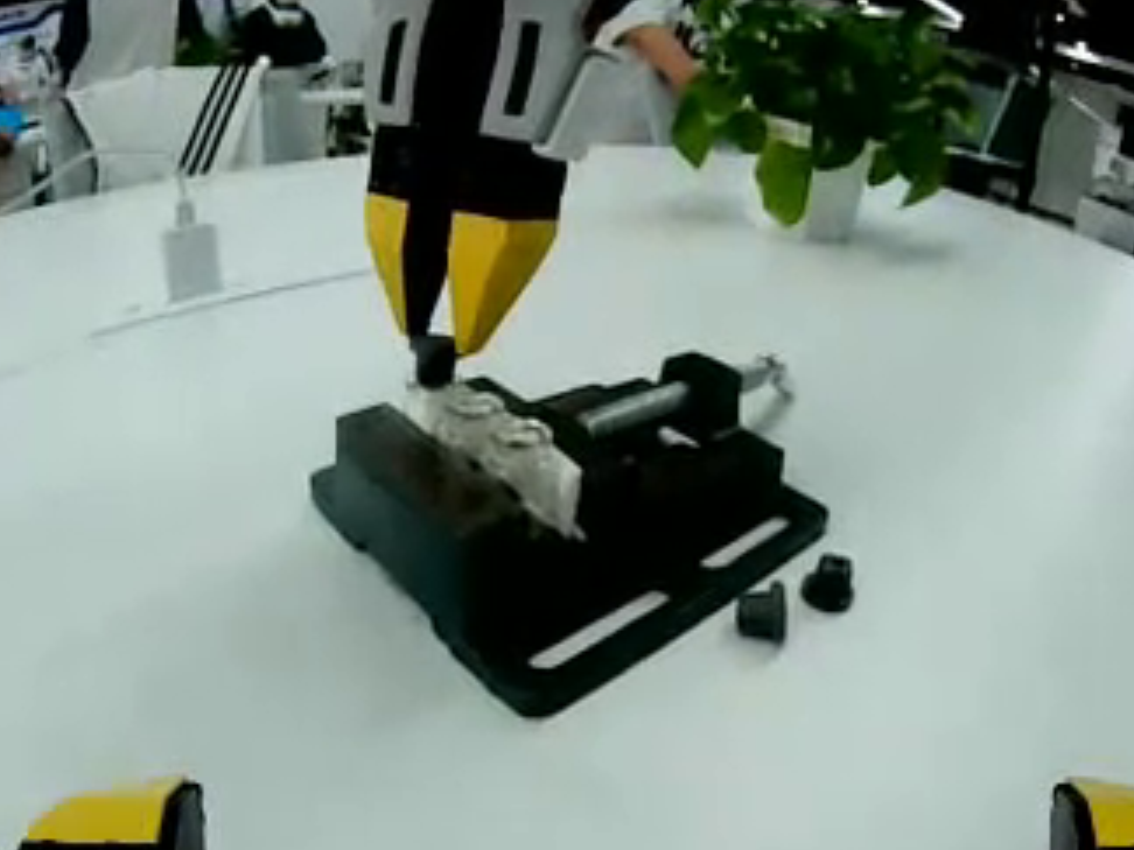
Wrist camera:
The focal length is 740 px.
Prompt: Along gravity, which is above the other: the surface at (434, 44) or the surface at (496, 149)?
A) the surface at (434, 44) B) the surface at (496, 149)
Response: A

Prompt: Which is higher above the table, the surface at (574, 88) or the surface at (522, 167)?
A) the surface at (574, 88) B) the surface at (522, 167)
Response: A

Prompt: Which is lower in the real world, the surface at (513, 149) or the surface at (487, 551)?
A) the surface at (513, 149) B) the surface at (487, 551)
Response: B

